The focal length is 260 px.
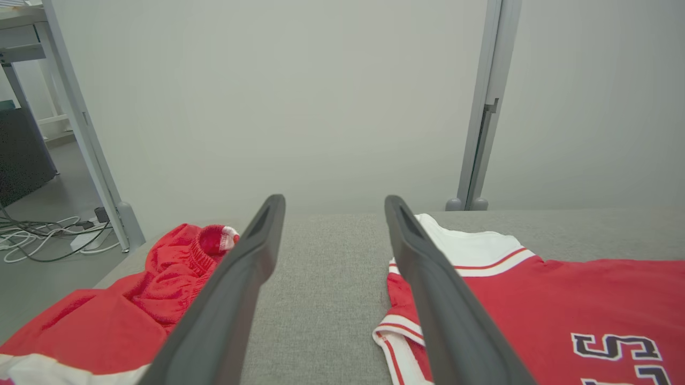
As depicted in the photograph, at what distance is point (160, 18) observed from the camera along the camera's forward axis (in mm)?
550

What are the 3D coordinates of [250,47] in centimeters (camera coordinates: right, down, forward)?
(-20.6, -30.6, 57.3)

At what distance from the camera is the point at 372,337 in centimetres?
22.4

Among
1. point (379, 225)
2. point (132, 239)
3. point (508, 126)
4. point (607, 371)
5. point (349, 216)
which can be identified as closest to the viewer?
point (607, 371)

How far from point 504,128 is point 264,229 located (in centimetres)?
70.3

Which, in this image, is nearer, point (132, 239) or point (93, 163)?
point (93, 163)

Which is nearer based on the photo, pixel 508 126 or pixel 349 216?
pixel 349 216

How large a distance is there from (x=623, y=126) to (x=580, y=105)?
0.138 m

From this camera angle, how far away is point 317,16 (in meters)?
0.544

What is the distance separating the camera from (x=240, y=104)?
0.627 meters

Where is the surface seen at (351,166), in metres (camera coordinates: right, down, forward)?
(0.020, -0.052, 0.685)

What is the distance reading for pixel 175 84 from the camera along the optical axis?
611mm

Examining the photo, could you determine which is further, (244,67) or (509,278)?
(244,67)

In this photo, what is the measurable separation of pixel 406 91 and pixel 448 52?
115 millimetres

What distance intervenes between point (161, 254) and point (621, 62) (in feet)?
3.079

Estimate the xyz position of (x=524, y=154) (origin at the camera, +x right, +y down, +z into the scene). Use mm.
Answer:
(456, -81, 656)

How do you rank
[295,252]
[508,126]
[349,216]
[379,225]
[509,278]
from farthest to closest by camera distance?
[508,126]
[349,216]
[379,225]
[295,252]
[509,278]

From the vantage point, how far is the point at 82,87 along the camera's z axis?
24.35 inches

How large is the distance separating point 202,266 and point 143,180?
62.5 cm

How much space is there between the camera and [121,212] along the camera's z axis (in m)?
0.769

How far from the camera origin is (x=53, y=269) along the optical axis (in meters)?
0.875

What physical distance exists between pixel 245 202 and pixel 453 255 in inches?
23.69

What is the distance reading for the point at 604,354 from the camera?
0.636 ft
